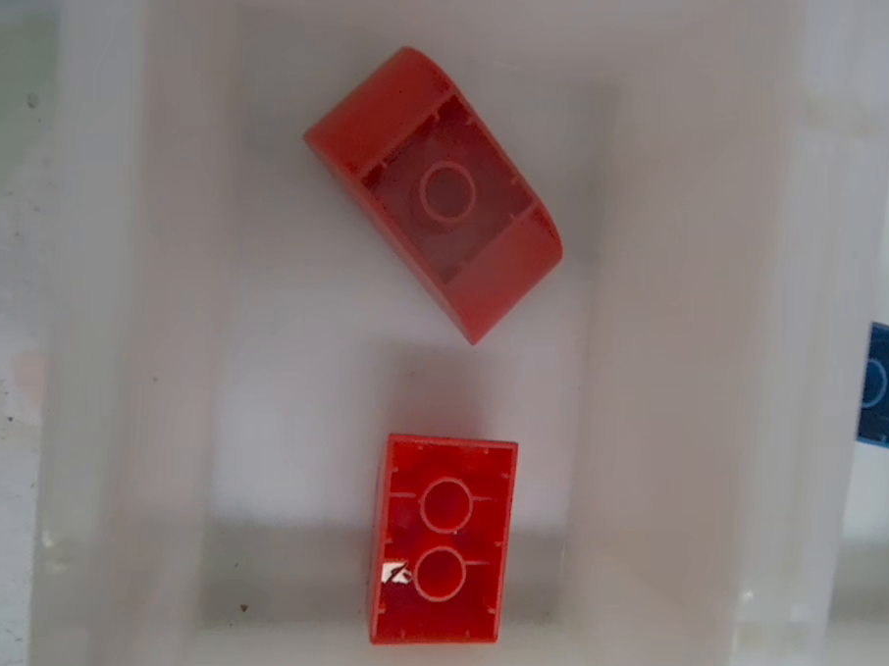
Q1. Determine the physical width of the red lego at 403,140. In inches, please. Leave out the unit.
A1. 1.3

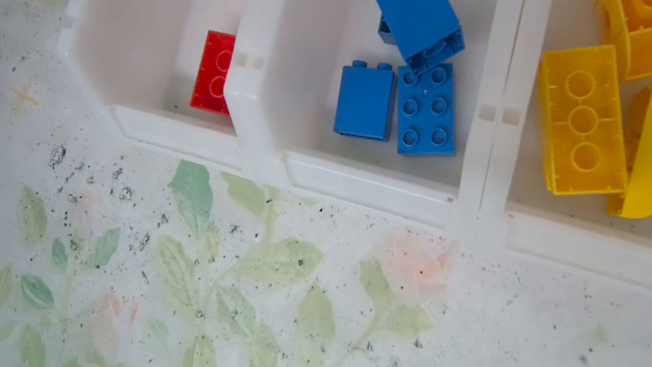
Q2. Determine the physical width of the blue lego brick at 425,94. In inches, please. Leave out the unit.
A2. 1.2

